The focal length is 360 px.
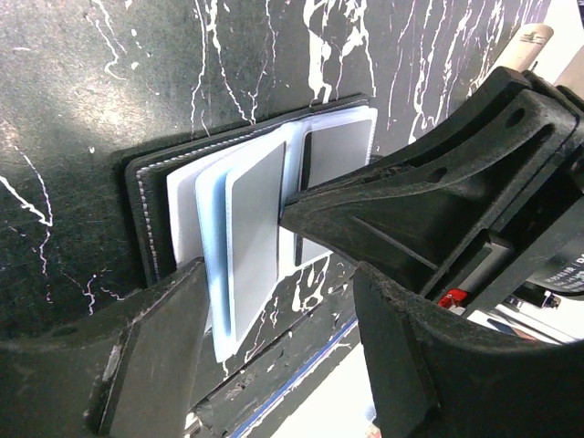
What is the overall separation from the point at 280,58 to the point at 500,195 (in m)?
0.10

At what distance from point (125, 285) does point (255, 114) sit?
89mm

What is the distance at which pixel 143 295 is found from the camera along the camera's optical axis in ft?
0.33

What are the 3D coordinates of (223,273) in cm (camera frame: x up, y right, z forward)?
(-2.2, -2.6, 15.1)

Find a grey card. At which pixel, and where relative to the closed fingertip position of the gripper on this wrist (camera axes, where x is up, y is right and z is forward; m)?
(255,227), offset (0.016, -0.012, 0.014)

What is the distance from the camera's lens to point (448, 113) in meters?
0.35

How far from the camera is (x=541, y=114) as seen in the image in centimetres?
11.3

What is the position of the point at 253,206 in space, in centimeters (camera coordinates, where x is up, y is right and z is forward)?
(0.6, -1.4, 15.6)

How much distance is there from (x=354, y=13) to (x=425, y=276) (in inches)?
5.38

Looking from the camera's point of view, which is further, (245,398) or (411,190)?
(245,398)

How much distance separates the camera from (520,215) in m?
0.14

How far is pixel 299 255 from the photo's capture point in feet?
0.71

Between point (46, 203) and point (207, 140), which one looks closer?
point (46, 203)

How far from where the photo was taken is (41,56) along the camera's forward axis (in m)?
0.09

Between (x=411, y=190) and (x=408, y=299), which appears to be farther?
(x=411, y=190)

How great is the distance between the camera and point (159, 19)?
111 mm

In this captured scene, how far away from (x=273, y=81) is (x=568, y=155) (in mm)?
115

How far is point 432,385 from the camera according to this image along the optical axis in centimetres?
6.9
